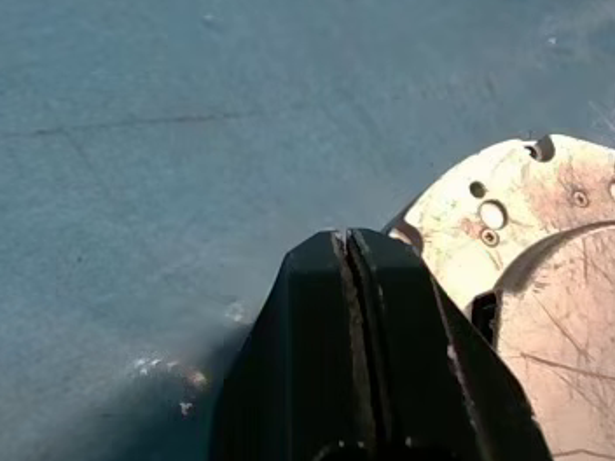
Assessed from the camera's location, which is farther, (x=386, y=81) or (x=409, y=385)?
(x=386, y=81)

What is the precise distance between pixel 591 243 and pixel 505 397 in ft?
0.16

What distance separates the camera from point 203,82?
15.9 cm

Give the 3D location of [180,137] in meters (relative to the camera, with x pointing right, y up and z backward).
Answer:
(-0.027, 0.020, -0.147)

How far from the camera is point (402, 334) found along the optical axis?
7.2cm

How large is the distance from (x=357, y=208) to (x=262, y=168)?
0.085 feet

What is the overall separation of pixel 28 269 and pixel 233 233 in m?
0.04

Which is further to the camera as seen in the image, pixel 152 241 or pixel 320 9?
pixel 320 9

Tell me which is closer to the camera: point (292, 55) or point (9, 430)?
point (9, 430)

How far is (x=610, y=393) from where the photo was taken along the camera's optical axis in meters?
0.10

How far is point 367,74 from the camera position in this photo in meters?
0.20

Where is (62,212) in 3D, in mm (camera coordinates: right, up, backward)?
(-45, 3, -125)

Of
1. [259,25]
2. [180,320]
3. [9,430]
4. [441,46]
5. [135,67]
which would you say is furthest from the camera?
[441,46]

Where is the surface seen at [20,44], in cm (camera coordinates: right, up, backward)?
(-5.9, 3.8, -13.6)

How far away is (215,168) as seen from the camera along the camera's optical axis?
0.487 feet

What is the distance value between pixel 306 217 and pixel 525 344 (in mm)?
69

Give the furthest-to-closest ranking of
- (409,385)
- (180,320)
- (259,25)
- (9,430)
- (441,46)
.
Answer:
1. (441,46)
2. (259,25)
3. (180,320)
4. (9,430)
5. (409,385)

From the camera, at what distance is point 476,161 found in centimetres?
11.5

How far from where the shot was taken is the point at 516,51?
0.25m

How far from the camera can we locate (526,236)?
0.11 meters

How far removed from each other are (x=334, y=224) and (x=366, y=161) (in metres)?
0.03

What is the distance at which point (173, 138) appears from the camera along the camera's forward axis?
146 millimetres
